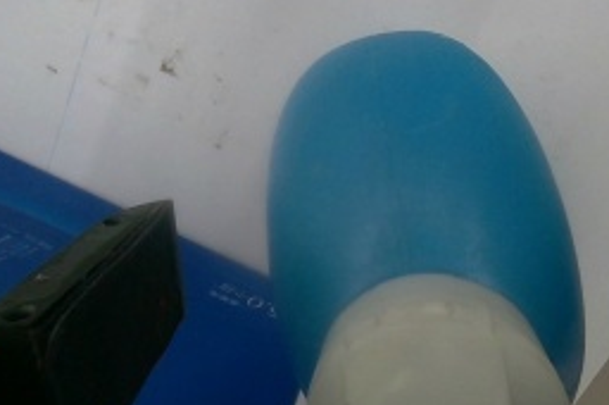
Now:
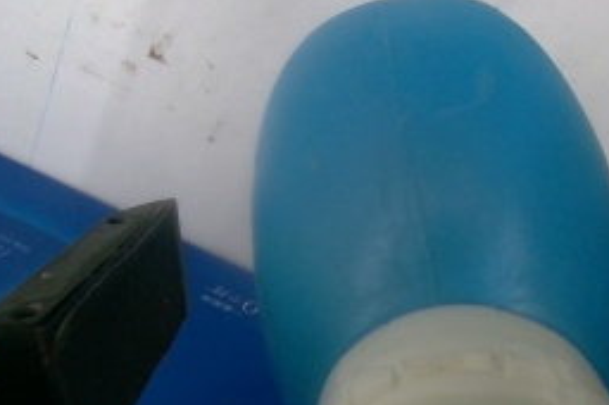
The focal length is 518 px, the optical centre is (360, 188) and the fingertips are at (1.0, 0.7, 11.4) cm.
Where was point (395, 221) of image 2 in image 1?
[379, 211]
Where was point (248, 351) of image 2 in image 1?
[253, 341]
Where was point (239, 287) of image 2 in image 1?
[243, 283]
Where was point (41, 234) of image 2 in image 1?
[62, 234]
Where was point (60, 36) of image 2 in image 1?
[79, 52]
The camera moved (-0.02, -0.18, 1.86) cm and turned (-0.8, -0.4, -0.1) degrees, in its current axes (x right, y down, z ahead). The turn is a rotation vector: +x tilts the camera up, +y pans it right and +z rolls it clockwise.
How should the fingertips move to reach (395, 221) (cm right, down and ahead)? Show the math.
In image 1: (379, 211)
Lens distortion: small
With the camera's turn undone = (379, 211) rotated by (0.8, 0.4, 0.1) degrees = (383, 204)
Disparity in y = 204 - 221 = -17 px
Pixels from centre = 204 - 188 = 16 px
Depth = (focal length * move down - pixels from centre * move ahead) / disparity = (518 * (-0.18) - 16 * 1.86) / (-17) = (-93.24 - 29.76) / (-17) = -123 / (-17) = 7.2 cm
Right of the camera = (x - centre x) * depth / focal length = (395 - 360) * 7.2 / 518 = 0.5 cm
Down from the camera = (y - centre y) * depth / focal length = (221 - 188) * 7.2 / 518 = 0.5 cm
From the fingertips = (right, down, depth) - fingertips = (0.5, 0.5, 7.2) - (1.0, 0.7, 11.4) = (-0.5, -0.2, -4.2) cm
Between the fingers? maybe
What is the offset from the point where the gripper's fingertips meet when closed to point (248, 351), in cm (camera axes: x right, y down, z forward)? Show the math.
In image 1: (253, 341)
Lens distortion: small
With the camera's turn undone = (253, 341) rotated by (0.8, 0.4, 0.1) degrees = (257, 333)
Disparity in y = 333 - 351 = -18 px
Pixels from centre = 333 - 188 = 145 px
Depth = (focal length * move down - pixels from centre * move ahead) / disparity = (518 * (-0.18) - 145 * 1.86) / (-18) = (-93.24 - 269.7) / (-18) = -362.94 / (-18) = 20.2 cm
Right of the camera = (x - centre x) * depth / focal length = (248 - 360) * 20.2 / 518 = -4.4 cm
Down from the camera = (y - centre y) * depth / focal length = (351 - 188) * 20.2 / 518 = 6.4 cm
From the fingertips = (right, down, depth) - fingertips = (-4.4, 6.4, 20.2) - (1.0, 0.7, 11.4) = (-5.4, 5.7, 8.8) cm
Between the fingers? no
